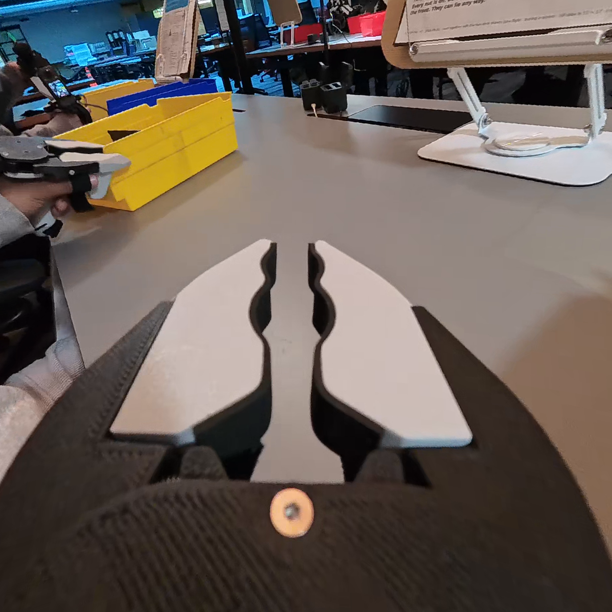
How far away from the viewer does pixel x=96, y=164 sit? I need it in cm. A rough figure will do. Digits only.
42

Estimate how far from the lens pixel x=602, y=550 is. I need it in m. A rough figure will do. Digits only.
0.06

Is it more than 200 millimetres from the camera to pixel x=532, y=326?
Yes.

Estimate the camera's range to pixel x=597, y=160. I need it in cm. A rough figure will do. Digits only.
40

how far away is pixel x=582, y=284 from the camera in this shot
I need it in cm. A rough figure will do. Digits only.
28

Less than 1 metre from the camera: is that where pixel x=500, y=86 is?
No.

